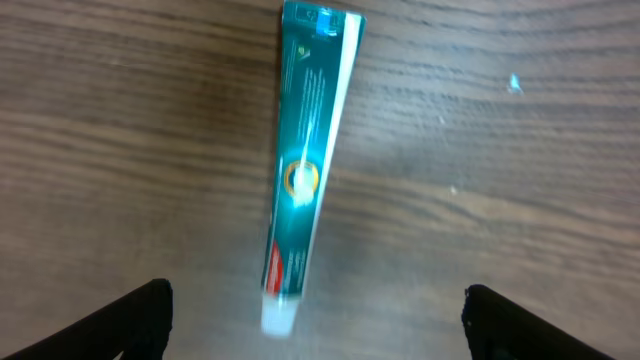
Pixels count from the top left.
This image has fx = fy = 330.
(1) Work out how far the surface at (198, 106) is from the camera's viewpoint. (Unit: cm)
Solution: 15.4 cm
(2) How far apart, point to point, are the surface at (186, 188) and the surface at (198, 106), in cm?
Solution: 4.2 cm
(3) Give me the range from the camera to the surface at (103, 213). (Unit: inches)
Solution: 6.6 in
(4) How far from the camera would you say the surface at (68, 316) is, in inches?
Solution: 7.2 in
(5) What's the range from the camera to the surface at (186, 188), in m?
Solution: 0.164 m
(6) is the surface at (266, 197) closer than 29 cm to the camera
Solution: Yes
